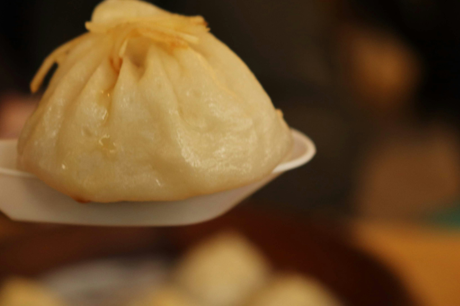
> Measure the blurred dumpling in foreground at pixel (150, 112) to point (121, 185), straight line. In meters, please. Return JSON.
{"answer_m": 0.016}
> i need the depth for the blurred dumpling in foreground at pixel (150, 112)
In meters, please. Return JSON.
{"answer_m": 0.150}
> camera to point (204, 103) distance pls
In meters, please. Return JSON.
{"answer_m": 0.153}
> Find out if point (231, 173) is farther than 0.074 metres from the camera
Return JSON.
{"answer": true}
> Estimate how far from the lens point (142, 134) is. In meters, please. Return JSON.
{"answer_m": 0.148}
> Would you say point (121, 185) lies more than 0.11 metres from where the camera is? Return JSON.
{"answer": true}
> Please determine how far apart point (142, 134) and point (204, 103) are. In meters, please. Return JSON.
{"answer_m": 0.014}
